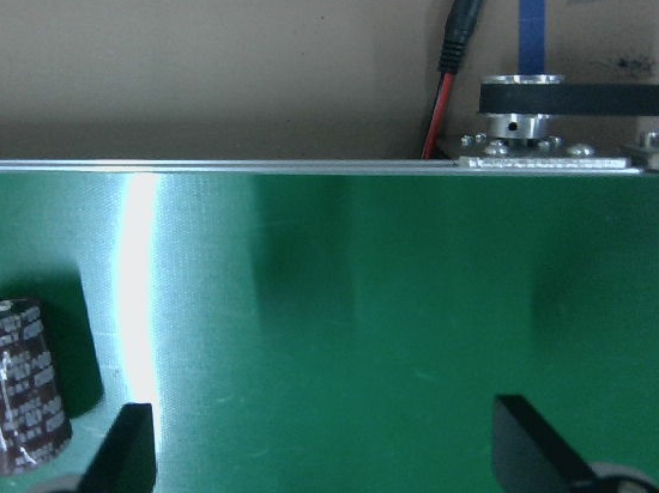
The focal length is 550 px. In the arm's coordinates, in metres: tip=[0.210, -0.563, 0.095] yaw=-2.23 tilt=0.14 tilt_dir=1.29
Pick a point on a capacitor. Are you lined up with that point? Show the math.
Capacitor: at (18, 426)
Going straight down, the gripper lands at: (324, 372)
Gap right in the image ≈ -0.100 m
Gap up in the image ≈ -0.016 m
Image right, in the arm's axes = (cos(yaw), sin(yaw)) = (cos(-2.23), sin(-2.23)) = (-0.612, -0.790)
Image up, in the arm's axes = (-sin(yaw), cos(yaw)) = (0.790, -0.612)
Move = gap right × image right + gap up × image up = -0.100 × (-0.612, -0.790) + (-0.016) × (0.790, -0.612) = (0.049, 0.089) m
Goal = tip + move = (0.210, -0.563) + (0.049, 0.089) = (0.259, -0.474) m
Distance to move = √(0.049² + 0.089²) = 0.102 m
Lined up (within 0.02 m)? 0.102 ≥ 0.02, so no
